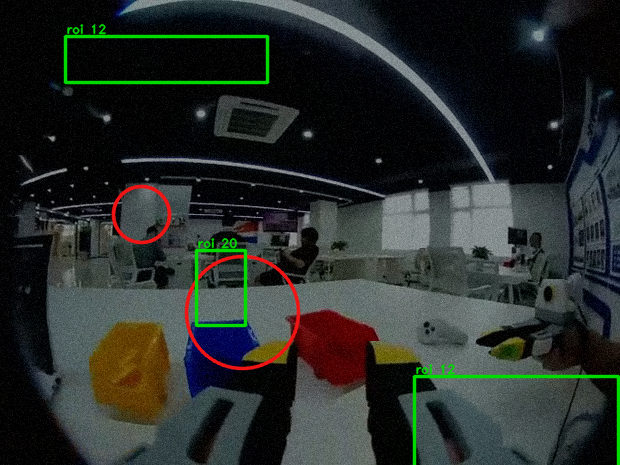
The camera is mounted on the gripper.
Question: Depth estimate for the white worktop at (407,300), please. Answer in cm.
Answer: 79 cm

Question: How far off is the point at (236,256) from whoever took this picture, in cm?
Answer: 245 cm

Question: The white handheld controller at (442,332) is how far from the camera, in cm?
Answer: 40 cm

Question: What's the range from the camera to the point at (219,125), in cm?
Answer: 201 cm

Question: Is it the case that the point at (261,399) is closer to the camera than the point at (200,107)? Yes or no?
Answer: yes

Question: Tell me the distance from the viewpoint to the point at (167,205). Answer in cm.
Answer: 290 cm

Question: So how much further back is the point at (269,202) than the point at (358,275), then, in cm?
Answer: 83 cm

